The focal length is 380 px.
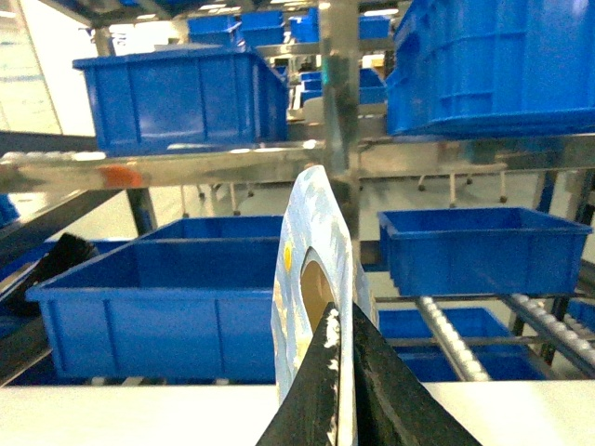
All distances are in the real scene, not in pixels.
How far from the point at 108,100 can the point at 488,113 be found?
665 millimetres

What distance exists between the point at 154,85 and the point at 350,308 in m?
0.73

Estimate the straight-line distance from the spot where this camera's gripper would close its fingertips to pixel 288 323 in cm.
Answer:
6.8

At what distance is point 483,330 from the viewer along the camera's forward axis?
4.366 feet

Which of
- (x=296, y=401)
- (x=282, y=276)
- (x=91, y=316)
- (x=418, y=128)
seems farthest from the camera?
(x=91, y=316)

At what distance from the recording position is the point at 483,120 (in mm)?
386

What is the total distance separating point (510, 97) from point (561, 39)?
69mm

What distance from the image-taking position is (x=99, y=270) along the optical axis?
2.652 ft

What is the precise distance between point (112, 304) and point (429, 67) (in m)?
0.59

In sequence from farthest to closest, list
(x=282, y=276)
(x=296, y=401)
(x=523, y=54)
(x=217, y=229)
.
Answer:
(x=217, y=229) → (x=523, y=54) → (x=282, y=276) → (x=296, y=401)

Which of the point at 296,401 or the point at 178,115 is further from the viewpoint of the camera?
the point at 178,115

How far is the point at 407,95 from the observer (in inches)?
23.48

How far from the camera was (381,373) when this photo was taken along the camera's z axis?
2.79 inches

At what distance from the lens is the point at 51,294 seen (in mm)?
616

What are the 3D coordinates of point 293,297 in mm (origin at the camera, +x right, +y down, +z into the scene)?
(-5, 28, 154)

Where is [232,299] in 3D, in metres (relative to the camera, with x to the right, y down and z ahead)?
(-0.115, 0.113, 0.596)

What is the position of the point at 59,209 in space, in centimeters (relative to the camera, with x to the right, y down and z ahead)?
(-61.9, -4.9, 93.8)

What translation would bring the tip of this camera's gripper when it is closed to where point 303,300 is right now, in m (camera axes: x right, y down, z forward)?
(-0.009, 0.005, 0.042)

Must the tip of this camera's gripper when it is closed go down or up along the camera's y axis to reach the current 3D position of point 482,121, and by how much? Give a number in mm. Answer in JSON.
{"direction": "up", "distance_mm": 135}

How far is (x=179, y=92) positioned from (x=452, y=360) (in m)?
0.72

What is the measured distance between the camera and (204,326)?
24.13 inches

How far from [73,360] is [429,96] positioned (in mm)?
712

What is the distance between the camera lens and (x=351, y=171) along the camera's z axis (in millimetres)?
431

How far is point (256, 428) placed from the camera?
0.49 m

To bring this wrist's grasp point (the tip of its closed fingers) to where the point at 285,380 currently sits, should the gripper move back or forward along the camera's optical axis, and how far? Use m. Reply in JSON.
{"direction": "forward", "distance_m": 0.068}

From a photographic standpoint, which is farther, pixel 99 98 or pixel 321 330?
pixel 99 98

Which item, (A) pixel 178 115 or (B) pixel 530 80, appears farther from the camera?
(A) pixel 178 115
